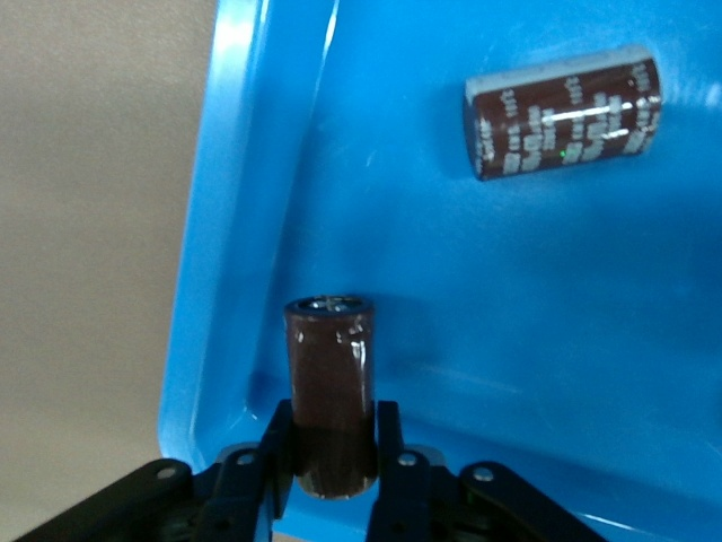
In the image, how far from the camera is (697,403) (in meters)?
0.162

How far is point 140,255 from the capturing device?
167 mm

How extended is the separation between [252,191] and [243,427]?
0.095 meters

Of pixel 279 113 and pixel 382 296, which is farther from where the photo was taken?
pixel 382 296

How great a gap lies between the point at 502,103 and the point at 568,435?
0.435 feet

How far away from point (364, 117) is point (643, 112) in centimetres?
7.8

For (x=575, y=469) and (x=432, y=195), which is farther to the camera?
(x=575, y=469)

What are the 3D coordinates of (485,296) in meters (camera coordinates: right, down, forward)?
(0.044, 0.007, 0.158)

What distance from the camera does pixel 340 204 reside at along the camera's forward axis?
0.496 feet

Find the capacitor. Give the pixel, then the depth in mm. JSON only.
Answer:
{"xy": [332, 390], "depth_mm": 136}

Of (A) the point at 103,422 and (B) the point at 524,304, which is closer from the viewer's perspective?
(B) the point at 524,304

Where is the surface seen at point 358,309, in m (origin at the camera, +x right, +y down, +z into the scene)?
(-0.002, 0.011, 0.139)

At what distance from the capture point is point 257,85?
11.7cm

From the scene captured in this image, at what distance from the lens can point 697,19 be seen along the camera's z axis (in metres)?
0.124

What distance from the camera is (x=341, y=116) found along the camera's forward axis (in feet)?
0.465

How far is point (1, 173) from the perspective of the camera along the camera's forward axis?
161 mm

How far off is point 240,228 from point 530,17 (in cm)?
10.7

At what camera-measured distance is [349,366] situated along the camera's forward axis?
13.6 cm
